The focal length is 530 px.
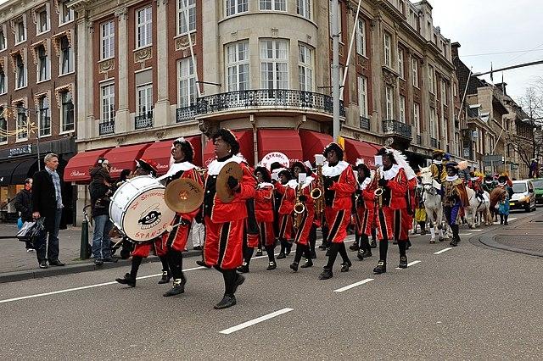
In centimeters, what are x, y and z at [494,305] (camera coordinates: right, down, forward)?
(250, 140, 600)

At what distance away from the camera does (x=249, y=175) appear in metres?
6.42

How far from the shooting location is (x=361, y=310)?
5.84 metres

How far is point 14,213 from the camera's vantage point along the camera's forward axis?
32312 mm

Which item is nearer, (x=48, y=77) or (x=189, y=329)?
(x=189, y=329)

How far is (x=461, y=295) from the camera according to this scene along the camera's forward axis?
21.6 ft

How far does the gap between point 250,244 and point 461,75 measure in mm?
55527

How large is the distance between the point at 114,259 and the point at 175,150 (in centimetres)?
468

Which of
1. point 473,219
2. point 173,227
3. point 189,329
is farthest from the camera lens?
point 473,219

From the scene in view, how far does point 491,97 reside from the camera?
63438 mm

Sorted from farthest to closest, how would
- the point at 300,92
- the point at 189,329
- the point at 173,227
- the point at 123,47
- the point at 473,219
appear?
the point at 123,47
the point at 300,92
the point at 473,219
the point at 173,227
the point at 189,329

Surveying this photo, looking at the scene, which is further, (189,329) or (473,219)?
(473,219)

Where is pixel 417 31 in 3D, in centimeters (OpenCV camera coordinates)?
(1029, -1047, 3756)

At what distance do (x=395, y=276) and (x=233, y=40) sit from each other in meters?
16.6

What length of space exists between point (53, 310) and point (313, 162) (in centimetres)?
1601

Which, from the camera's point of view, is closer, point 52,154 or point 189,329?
point 189,329

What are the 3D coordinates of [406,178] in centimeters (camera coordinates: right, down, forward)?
(231, -4, 912)

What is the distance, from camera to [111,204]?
7.49m

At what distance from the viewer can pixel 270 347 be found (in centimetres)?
451

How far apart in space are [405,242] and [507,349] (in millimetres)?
4675

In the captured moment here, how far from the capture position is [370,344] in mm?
4547

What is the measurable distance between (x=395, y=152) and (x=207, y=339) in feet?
18.5

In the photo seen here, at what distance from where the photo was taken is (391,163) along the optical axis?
914 cm
